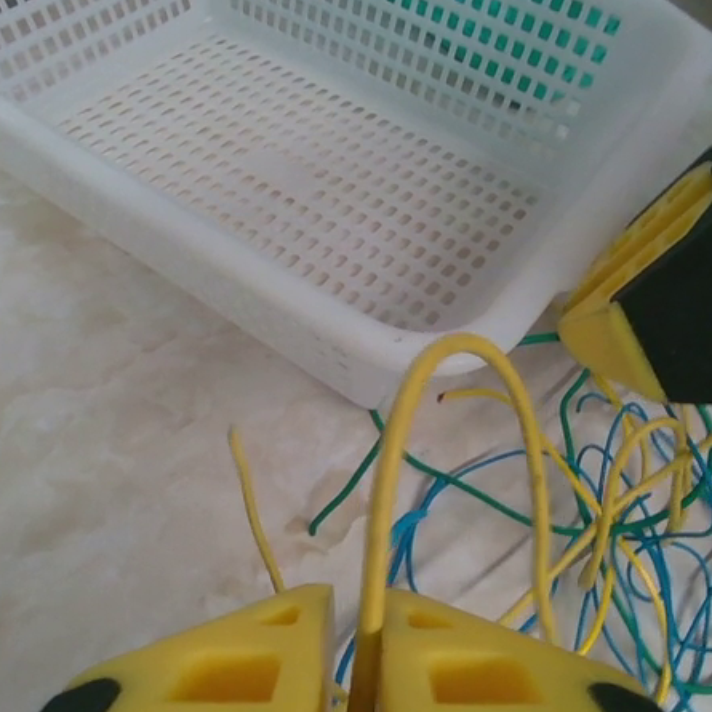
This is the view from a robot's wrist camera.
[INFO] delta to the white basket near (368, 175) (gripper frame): right by 0 in, then up by 1 in, then forward by 13 in
